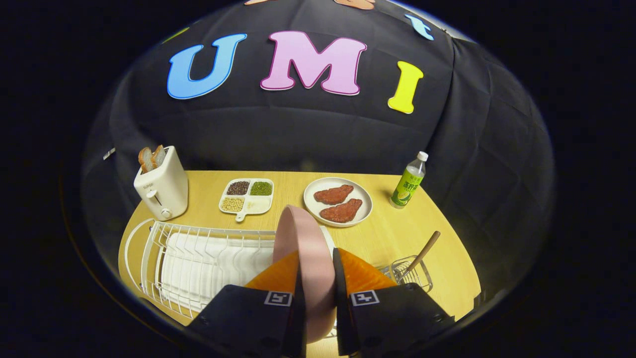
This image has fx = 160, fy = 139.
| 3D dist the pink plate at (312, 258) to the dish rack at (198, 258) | 332mm. |
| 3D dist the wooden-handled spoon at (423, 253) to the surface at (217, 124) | 702mm. |
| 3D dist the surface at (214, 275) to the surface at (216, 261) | 38mm. |
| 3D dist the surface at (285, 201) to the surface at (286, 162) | 235mm. |
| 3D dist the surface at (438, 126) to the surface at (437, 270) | 838mm. |
